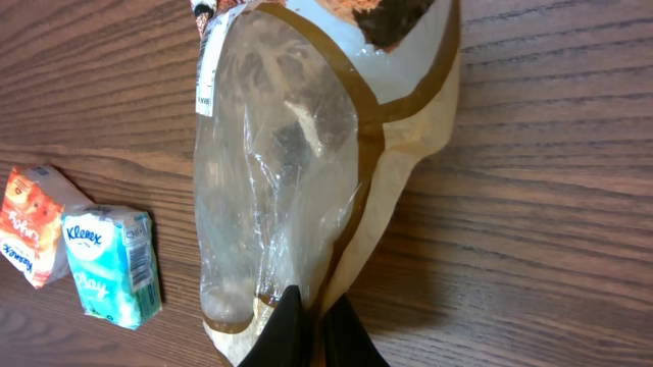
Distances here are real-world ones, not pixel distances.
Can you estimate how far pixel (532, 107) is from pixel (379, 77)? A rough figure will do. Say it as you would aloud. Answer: Seven centimetres
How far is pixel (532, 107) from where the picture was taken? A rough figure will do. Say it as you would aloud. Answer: Thirteen centimetres
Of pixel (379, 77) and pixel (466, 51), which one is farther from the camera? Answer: Pixel (466, 51)
